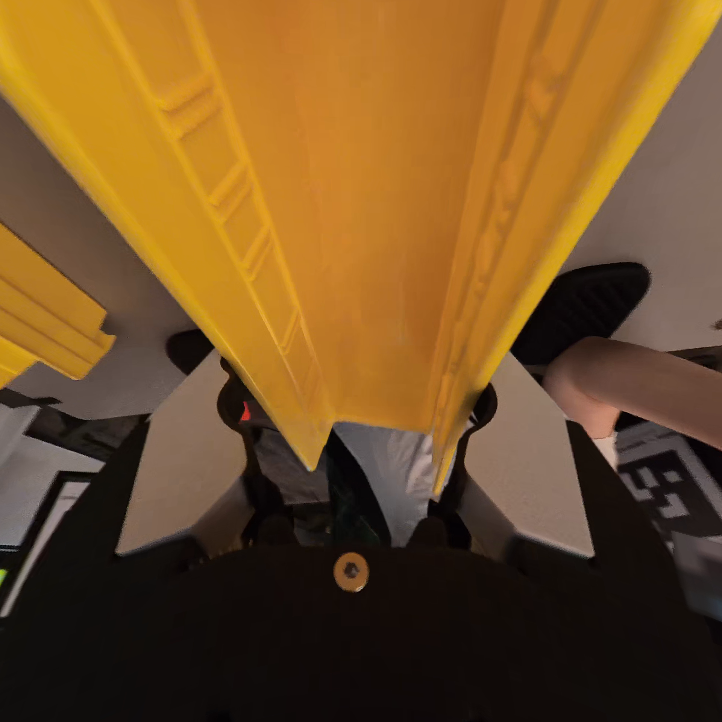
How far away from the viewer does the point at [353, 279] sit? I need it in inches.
8.5 in
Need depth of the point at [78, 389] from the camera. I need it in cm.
52.8 cm
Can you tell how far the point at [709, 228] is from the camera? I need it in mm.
314 mm
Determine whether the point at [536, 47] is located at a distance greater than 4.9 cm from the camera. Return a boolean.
true
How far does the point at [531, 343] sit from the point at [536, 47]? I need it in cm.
42.4 cm
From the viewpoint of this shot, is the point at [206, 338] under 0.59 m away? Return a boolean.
true
